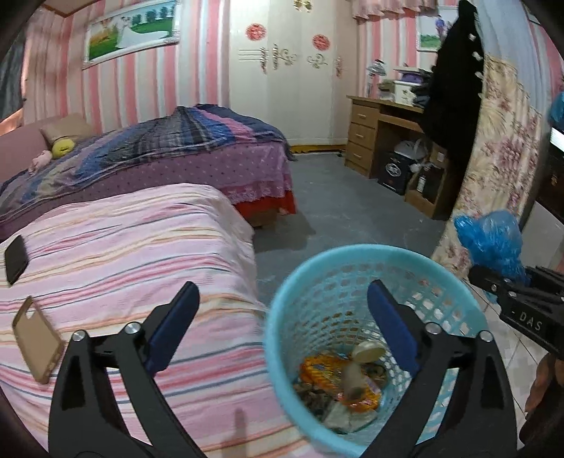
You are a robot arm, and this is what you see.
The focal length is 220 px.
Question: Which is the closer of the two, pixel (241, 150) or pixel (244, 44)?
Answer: Pixel (241, 150).

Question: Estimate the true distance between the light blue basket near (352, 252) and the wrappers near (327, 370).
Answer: 20.8 cm.

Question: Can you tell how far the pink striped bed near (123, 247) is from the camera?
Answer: 25.2 cm.

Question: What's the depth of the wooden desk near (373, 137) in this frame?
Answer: 167.9 cm.

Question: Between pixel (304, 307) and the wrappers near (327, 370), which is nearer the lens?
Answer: Pixel (304, 307).

